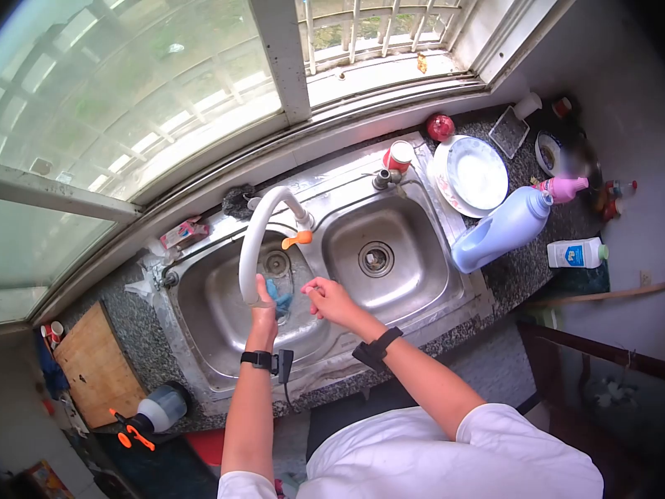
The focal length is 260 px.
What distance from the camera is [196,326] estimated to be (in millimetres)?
645

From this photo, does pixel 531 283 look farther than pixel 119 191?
Yes

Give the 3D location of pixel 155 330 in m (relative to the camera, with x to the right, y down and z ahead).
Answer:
(-0.511, 0.233, 0.585)

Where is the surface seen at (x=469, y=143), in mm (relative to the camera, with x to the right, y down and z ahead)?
(374, -289, 580)

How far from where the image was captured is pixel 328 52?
533 millimetres

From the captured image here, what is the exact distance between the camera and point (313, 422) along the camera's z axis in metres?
0.622

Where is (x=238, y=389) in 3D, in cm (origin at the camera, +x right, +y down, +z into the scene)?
(-16.1, 24.3, 37.6)

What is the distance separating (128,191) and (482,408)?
92.2 cm

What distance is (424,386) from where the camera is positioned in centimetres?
34.8

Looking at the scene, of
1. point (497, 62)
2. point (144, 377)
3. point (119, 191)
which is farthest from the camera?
point (144, 377)

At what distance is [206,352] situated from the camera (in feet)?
2.043

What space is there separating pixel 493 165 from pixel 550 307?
112.2 cm

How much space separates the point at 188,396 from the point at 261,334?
0.411 m

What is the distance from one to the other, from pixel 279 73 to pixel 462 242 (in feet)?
1.692

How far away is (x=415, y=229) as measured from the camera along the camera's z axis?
28.66 inches

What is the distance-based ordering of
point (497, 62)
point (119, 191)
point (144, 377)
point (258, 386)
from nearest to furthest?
1. point (258, 386)
2. point (497, 62)
3. point (119, 191)
4. point (144, 377)

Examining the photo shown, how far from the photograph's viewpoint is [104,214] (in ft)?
1.223

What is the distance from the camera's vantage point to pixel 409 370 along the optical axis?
1.226 ft

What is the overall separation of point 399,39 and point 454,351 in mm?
1568

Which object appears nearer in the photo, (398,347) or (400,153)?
(398,347)

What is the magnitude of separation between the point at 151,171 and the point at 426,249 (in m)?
0.822

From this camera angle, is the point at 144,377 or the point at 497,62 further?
the point at 144,377

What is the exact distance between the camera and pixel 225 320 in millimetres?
768
